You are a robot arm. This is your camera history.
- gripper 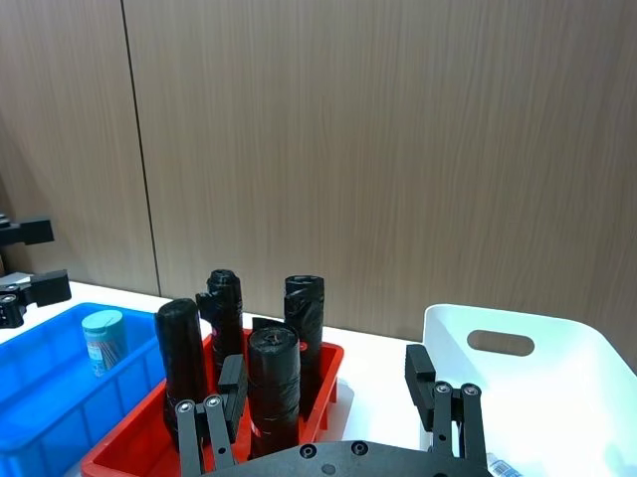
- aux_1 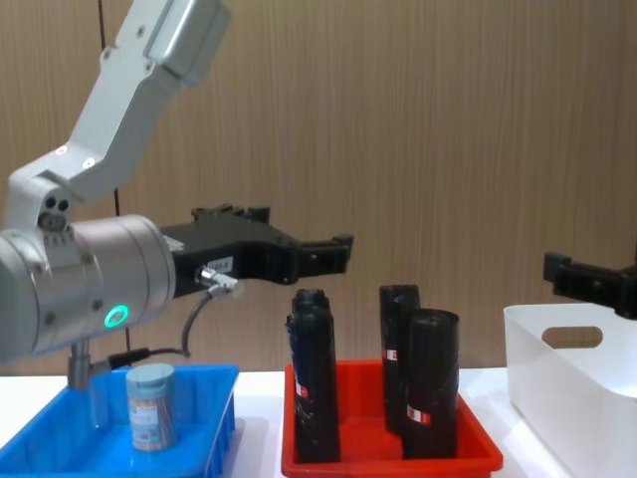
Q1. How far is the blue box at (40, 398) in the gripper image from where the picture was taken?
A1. 48.4 centimeters

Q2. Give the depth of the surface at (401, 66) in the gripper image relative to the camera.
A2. 49.5 centimeters

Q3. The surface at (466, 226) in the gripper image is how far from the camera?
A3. 53.0 centimeters

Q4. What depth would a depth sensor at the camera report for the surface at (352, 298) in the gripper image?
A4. 62.5 centimeters

